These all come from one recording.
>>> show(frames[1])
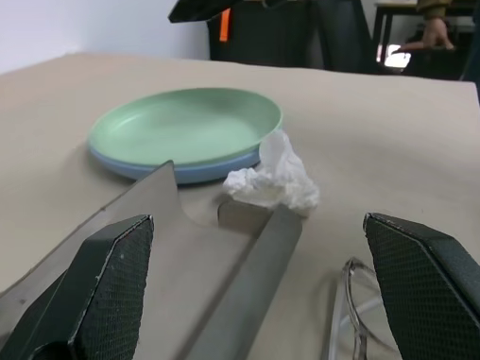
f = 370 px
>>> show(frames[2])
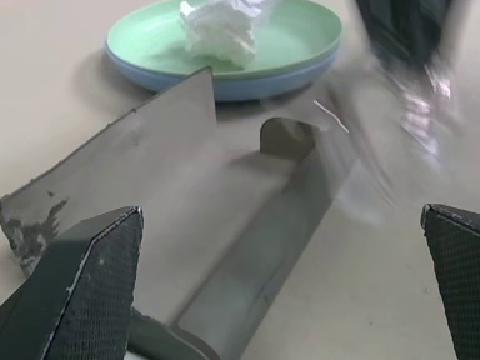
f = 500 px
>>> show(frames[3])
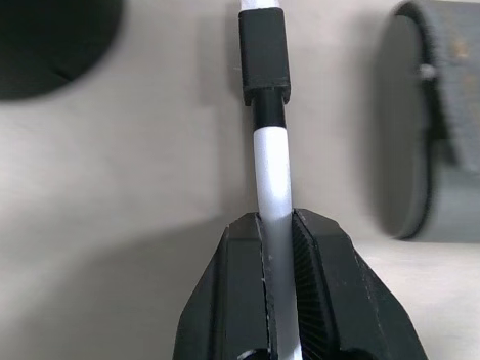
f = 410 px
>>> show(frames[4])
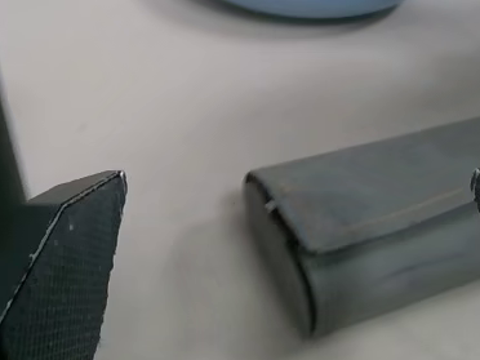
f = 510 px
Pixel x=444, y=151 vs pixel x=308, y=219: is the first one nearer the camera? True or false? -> False.
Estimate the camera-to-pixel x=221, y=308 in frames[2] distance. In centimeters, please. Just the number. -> 18.4
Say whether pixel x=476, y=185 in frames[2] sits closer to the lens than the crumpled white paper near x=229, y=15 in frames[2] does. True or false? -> True.
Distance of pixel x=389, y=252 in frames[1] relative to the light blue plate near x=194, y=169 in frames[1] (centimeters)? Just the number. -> 23.3
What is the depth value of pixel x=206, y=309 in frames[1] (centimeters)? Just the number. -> 21.1
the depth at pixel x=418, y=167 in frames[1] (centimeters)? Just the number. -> 35.2
